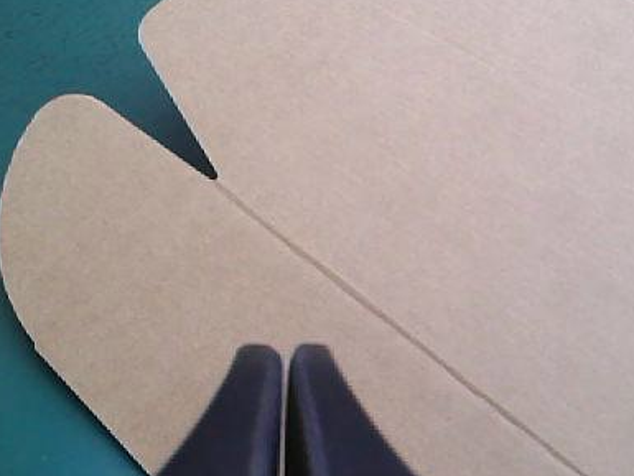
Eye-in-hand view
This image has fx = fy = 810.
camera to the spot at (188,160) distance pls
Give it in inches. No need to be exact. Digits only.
16

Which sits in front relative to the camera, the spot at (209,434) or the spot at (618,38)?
spot at (209,434)

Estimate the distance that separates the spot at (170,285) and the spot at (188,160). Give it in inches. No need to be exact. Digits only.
4

